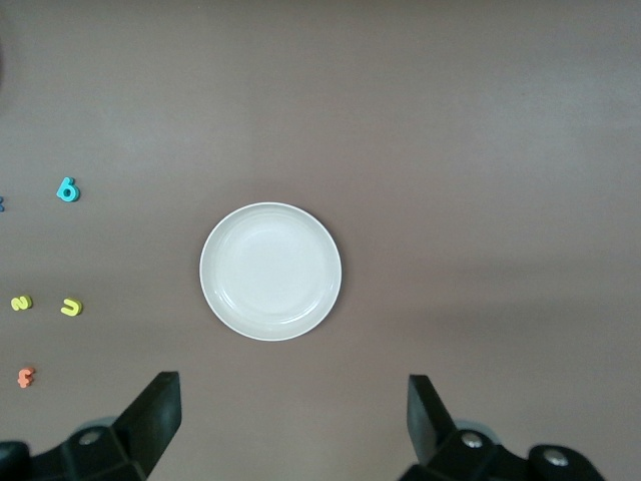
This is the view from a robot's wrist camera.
depth at the point at (553, 329)	57 cm
the beige plate seen at (270, 272) distance from the point at (94, 156)	30 cm
the point at (475, 394) distance to camera	58 cm
distance between the point at (553, 329) and the point at (566, 57)	38 cm
the point at (327, 417) camera range	60 cm
